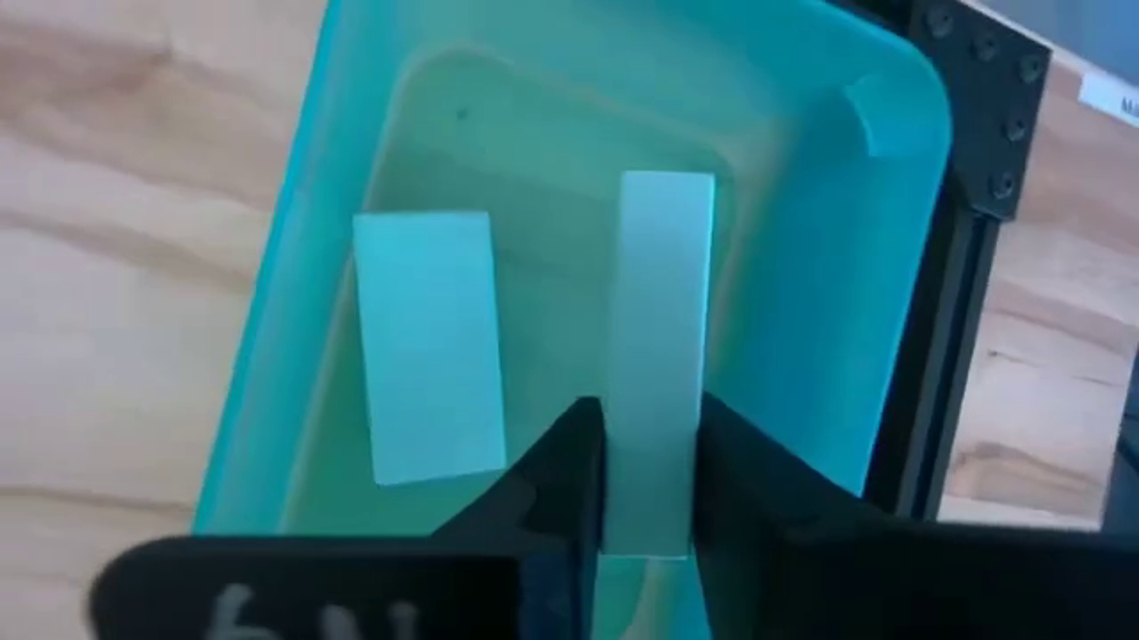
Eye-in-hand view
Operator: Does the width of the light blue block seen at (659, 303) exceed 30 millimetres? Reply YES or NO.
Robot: NO
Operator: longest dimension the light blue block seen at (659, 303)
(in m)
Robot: approximately 0.060 metres
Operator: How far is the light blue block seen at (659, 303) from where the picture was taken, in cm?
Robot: approximately 8.9 centimetres
